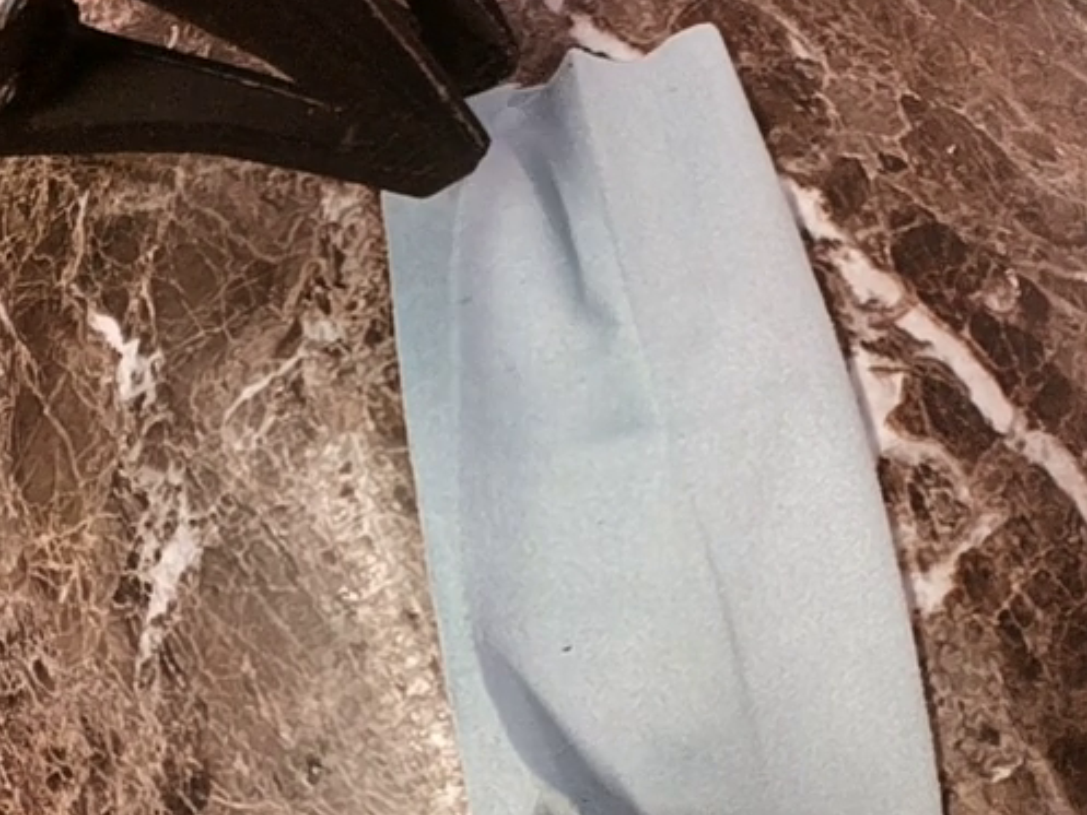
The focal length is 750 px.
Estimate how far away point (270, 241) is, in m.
0.130
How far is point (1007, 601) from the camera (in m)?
0.097
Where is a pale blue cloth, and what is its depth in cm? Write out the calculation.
Location: (681, 665)
Edge pixels: (422, 518), (862, 430)
Span in the image = √((862 − 422)² + (518 − 430)²) = 449 px
Real span ≈ 6.8 cm
Distance from the camera = focal length × real span / span in the image = 750 × 6.8 / 449 = 11.4 cm
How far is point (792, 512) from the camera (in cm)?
10.4
